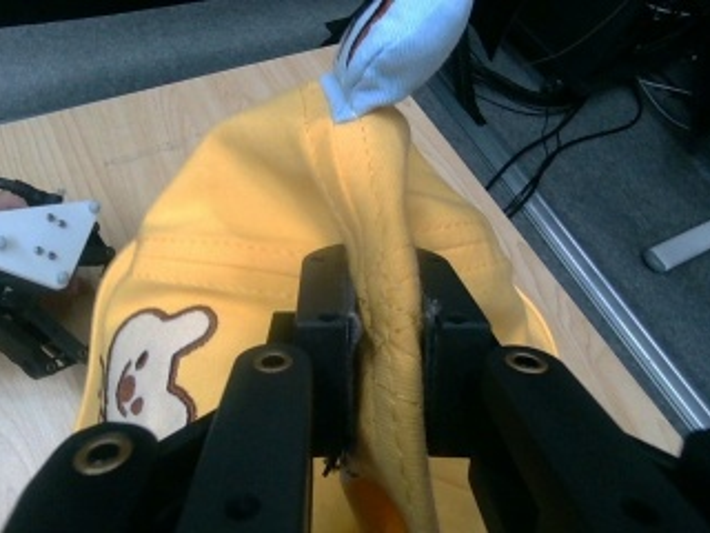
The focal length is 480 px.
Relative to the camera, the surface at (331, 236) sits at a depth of 12 centimetres.
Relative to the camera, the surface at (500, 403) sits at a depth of 7 centimetres.
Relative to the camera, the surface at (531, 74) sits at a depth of 150 centimetres.
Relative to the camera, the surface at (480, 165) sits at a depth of 139 centimetres.
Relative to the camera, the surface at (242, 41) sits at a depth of 128 centimetres.
